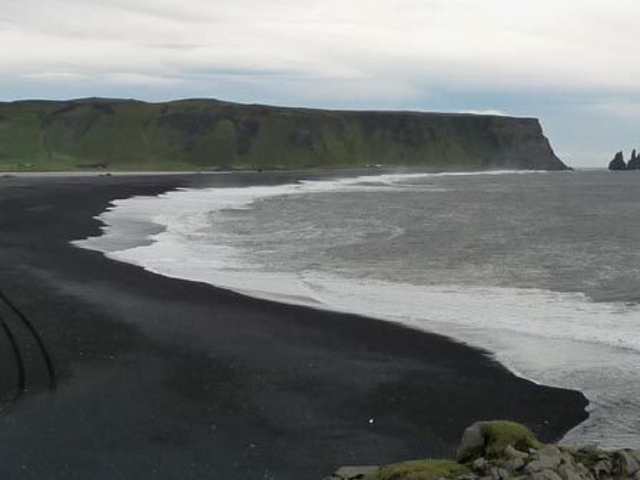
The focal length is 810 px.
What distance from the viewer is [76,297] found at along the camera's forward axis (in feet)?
96.6

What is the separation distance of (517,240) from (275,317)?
3427 centimetres

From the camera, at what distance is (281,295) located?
105 ft

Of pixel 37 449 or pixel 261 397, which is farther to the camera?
pixel 261 397

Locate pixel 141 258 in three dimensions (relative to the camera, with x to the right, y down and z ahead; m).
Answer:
(-8.96, 0.89, 41.92)

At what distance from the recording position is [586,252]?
164 ft

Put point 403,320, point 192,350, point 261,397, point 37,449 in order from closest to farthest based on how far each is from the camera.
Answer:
point 37,449
point 261,397
point 192,350
point 403,320

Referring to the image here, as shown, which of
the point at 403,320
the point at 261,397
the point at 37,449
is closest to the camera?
the point at 37,449

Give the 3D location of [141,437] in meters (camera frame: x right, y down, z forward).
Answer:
(-3.36, 3.72, 16.05)

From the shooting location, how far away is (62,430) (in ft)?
53.6

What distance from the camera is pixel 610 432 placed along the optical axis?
56.0 ft

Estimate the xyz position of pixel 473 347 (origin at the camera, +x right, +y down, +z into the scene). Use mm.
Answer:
(4566, 3163, 24126)

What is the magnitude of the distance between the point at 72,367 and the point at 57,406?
2928 mm

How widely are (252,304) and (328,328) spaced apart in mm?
4622

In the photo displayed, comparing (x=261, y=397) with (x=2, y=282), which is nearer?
(x=261, y=397)

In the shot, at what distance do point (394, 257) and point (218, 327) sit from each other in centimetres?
2269

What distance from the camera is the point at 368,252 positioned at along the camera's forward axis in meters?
48.5

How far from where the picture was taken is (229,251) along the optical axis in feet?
154

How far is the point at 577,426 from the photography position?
17.4m

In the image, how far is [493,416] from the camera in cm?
1780

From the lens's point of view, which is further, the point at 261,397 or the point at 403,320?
the point at 403,320

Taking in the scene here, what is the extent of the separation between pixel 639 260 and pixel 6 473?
130 ft

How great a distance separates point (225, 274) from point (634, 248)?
28874 mm
